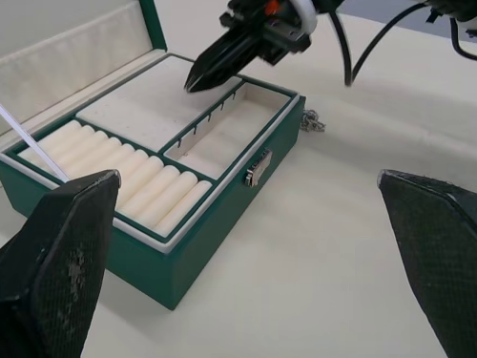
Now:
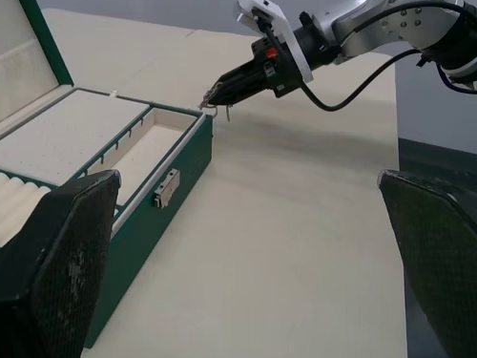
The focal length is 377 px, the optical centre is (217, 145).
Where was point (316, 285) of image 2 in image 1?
[400, 289]
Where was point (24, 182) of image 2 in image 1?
[122, 143]
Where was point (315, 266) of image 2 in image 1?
[400, 269]
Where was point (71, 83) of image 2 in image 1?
[164, 48]
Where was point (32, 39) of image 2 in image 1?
[134, 1]
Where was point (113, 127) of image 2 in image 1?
[206, 98]
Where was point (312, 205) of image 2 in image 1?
hidden
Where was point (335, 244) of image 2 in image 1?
hidden
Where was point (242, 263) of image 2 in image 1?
[324, 254]
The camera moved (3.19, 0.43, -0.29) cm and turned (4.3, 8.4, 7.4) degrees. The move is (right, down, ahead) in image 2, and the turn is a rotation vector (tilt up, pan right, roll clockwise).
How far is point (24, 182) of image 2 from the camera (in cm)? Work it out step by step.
In image 1: (122, 143)
Lens distortion: small
Corrected for the turn = (122, 143) rotated by (-4.3, -8.4, -7.4) degrees = (63, 189)
Disparity in x = 63 - 24 = 39 px
Pixels from centre = 63 - 217 = -154 px
Depth = (focal length · move right - pixels from centre · move ahead) / disparity = (377 · 3.19 - (-154) · (-0.29)) / 39 = (1202.63 - 44.66) / 39 = 1157.97 / 39 = 29.7 cm
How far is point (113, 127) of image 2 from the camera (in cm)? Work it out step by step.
In image 1: (206, 98)
Lens distortion: small
Corrected for the turn = (206, 98) rotated by (-4.3, -8.4, -7.4) degrees = (146, 131)
Disparity in x = 146 - 113 = 33 px
Pixels from centre = 146 - 217 = -71 px
Depth = (focal length · move right - pixels from centre · move ahead) / disparity = (377 · 3.19 - (-71) · (-0.29)) / 33 = (1202.63 - 20.59) / 33 = 1182.04 / 33 = 35.8 cm
